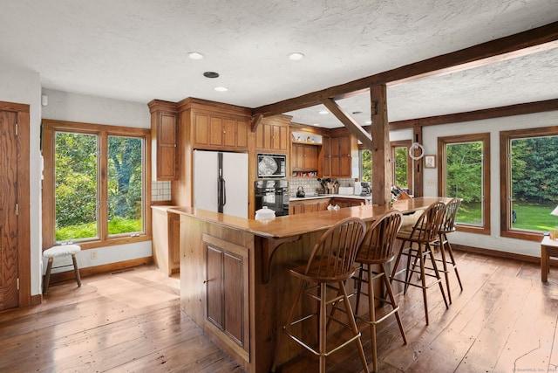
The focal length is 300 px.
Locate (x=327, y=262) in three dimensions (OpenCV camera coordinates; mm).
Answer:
(337, 529, 2088)

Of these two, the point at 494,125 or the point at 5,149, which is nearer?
the point at 5,149

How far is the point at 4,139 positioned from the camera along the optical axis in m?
3.11

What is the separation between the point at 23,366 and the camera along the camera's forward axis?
219 cm

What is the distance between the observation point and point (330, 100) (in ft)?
12.8

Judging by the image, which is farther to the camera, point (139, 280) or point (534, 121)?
point (534, 121)

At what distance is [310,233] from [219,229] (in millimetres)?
733

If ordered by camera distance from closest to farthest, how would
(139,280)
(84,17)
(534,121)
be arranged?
1. (84,17)
2. (139,280)
3. (534,121)

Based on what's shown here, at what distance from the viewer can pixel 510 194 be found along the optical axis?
502 centimetres

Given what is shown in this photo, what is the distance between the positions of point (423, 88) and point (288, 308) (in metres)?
3.34

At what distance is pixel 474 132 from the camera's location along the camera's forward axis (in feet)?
17.5

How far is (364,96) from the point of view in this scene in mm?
4320

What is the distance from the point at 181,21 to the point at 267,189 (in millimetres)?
3408

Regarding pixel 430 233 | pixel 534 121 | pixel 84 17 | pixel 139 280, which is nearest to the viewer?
pixel 84 17

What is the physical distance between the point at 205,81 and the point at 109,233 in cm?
272

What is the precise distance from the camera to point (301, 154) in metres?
6.84

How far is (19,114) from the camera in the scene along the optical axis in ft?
10.4

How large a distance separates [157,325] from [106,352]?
48 cm

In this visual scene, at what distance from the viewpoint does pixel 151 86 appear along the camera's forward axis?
3.76 m

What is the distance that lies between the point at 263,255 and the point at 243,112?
3405 mm

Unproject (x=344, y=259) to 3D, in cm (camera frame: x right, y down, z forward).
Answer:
(43, 48, 197)

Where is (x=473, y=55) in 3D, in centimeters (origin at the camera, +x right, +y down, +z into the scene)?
(174, -116, 267)

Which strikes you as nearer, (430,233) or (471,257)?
(430,233)
